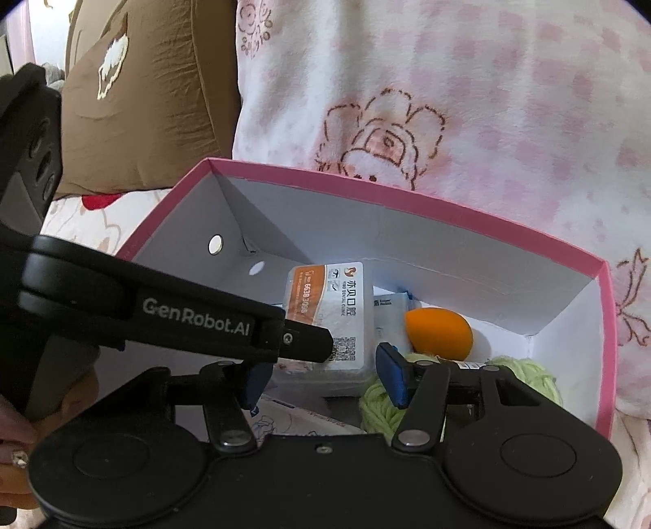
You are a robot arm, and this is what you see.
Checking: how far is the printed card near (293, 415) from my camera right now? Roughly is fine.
Around 14 centimeters.
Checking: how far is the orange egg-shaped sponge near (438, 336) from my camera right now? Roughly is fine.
Around 19 centimeters.
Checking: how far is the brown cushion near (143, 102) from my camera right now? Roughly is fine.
Around 28 centimeters.
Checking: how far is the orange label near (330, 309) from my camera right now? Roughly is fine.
Around 18 centimeters.
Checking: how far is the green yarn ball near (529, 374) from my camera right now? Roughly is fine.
Around 14 centimeters.
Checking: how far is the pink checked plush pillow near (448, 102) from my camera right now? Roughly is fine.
Around 16 centimeters.
